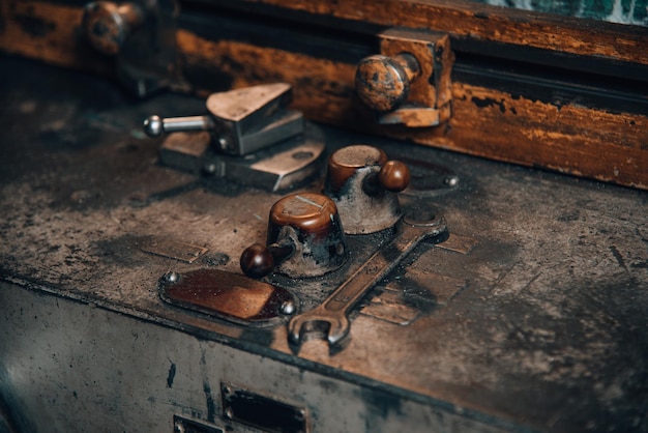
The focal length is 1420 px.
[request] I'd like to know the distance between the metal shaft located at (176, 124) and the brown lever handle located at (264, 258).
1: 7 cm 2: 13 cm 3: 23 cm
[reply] 3
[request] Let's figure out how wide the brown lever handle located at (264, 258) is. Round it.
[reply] 2 cm
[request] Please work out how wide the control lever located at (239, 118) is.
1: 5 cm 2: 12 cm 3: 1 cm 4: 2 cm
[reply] 1
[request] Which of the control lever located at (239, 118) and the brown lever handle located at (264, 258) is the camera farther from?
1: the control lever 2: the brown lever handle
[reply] 1
